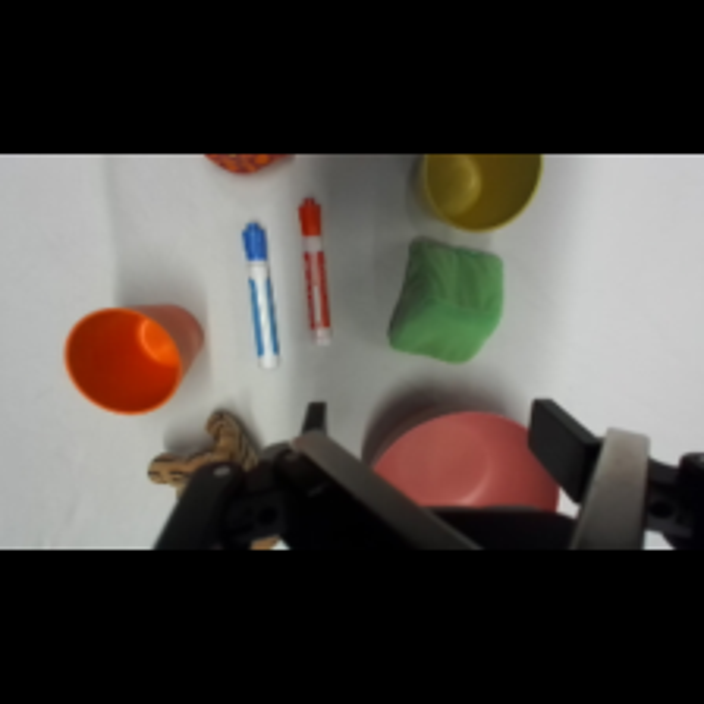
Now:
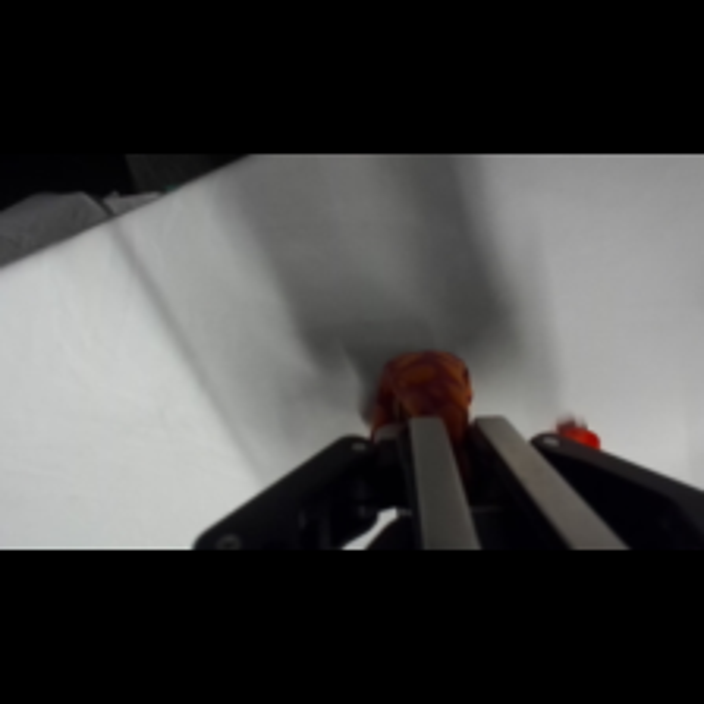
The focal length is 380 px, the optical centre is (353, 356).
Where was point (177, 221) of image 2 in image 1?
out of view
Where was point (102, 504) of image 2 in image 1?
out of view
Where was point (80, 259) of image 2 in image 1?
out of view
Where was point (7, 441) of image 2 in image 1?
out of view
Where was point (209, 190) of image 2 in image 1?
out of view
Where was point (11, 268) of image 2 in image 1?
out of view
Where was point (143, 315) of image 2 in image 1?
out of view
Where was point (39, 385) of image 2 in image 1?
out of view
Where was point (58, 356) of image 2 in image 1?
out of view
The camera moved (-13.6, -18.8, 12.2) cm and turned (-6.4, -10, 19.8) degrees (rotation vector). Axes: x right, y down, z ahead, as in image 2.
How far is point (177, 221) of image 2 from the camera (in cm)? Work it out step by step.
Same point in image 1: out of view, so can't triangulate
Estimated depth ≈ 15.3 cm
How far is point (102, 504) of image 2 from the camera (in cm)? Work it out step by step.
Same point in image 1: out of view, so can't triangulate
Estimated depth ≈ 20.5 cm
